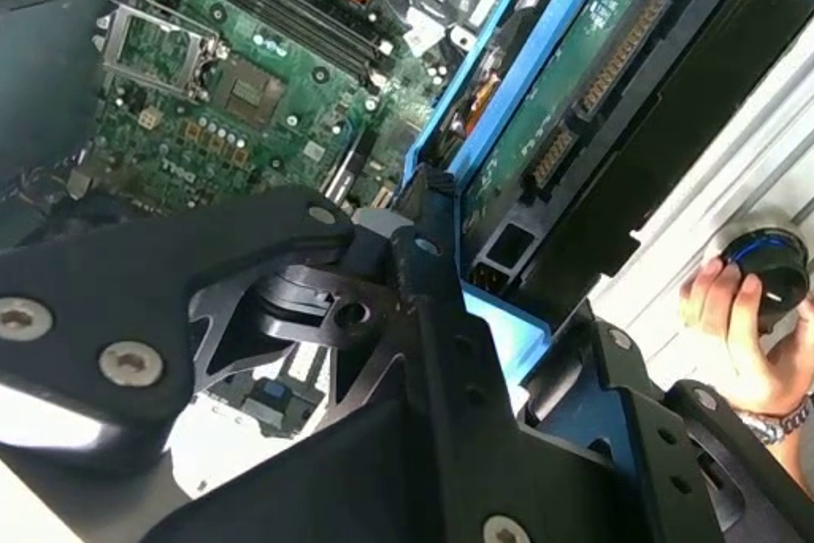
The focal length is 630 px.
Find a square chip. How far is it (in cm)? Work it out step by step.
Pixel: (248, 92)
Opposite edges: (220, 79), (275, 107)
Apparent size = sqrt((275 - 220)^2 + (107 - 79)^2) = 62 px
Real size: about 4.1 cm
Distance = focal length * real size / apparent size = 630 * 4.1 / 62 = 41.7 cm
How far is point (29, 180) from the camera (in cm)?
40.2
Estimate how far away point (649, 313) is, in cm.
52.9
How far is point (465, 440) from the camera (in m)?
0.073
